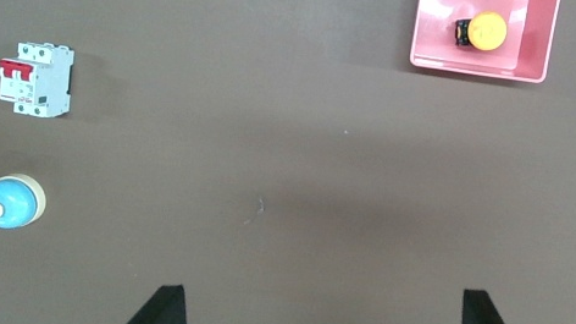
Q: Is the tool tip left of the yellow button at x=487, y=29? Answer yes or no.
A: yes
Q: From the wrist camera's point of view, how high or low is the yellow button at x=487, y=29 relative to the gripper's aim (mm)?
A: 120 mm up
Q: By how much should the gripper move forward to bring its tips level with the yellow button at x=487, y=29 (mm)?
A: approx. 305 mm
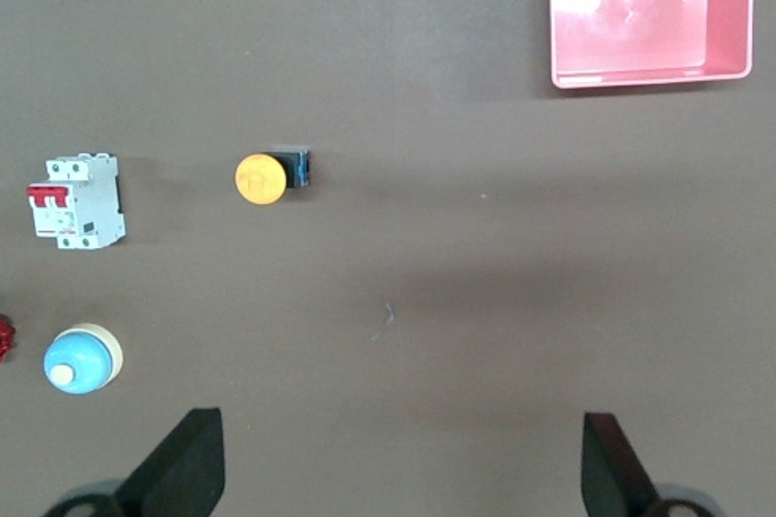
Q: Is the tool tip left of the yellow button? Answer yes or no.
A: no
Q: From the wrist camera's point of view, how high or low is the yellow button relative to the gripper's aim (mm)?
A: 45 mm up
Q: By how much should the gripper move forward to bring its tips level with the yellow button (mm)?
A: approx. 311 mm
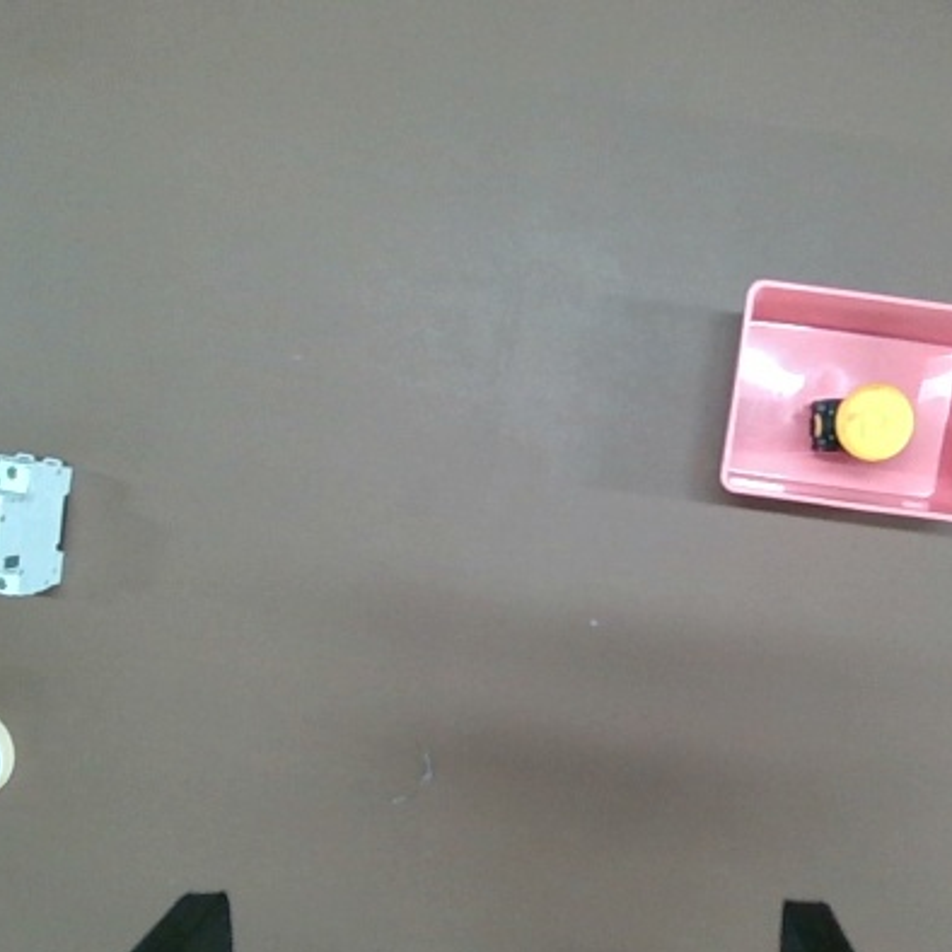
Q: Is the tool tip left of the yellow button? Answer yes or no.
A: yes
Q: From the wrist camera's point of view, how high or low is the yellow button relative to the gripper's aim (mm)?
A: 103 mm up
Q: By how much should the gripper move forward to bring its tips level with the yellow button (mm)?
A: approx. 301 mm
